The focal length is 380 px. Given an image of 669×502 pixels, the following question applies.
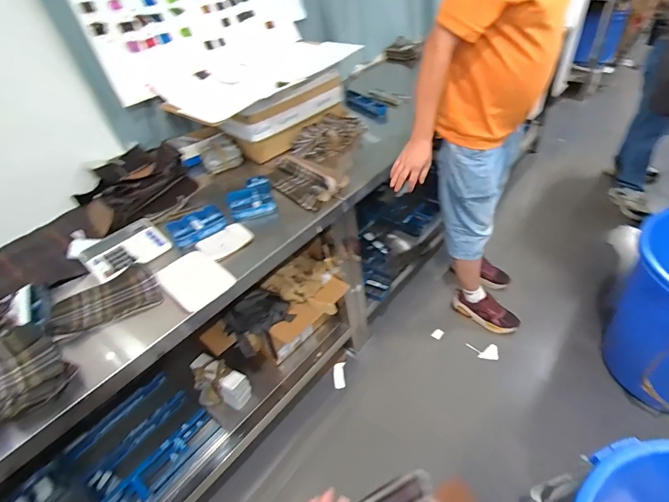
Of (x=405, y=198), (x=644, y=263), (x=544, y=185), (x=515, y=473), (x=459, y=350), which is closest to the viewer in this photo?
(x=644, y=263)

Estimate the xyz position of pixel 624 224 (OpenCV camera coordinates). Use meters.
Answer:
(1.584, -0.142, 1.990)

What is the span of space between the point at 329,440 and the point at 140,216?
1.044 metres

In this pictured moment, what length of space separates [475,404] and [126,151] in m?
1.656

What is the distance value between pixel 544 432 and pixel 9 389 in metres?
1.509

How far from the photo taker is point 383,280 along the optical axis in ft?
5.568

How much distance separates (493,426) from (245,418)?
36.07 inches

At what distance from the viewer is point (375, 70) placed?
2245 mm

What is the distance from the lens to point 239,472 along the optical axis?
1.359 metres

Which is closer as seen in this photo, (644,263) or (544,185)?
(644,263)

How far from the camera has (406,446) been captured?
1450 millimetres

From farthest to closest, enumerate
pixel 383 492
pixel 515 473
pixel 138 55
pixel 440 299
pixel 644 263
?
1. pixel 440 299
2. pixel 138 55
3. pixel 515 473
4. pixel 644 263
5. pixel 383 492

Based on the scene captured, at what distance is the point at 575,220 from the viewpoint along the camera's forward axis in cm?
215.5

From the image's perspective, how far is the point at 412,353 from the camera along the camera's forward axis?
64.74 inches

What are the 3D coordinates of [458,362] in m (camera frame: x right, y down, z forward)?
(0.532, 0.472, 1.592)

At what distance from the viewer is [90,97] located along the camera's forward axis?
142.4cm

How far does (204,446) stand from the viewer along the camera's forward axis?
1265 millimetres

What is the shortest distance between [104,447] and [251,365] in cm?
53.4

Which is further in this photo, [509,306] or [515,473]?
[509,306]

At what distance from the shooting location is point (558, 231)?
2131 mm

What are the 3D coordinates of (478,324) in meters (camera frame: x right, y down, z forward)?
(0.644, 0.328, 1.654)

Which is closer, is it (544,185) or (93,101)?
(93,101)

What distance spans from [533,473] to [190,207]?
57.79 inches
